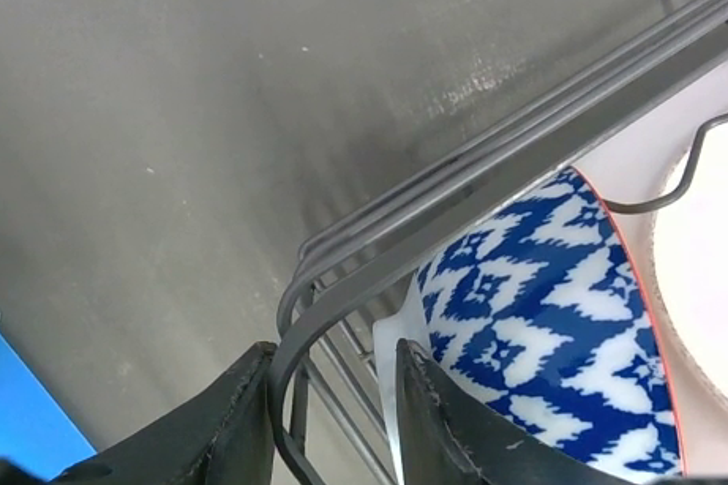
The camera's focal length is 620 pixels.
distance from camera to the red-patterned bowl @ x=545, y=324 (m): 0.138
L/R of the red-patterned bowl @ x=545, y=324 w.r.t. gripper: right
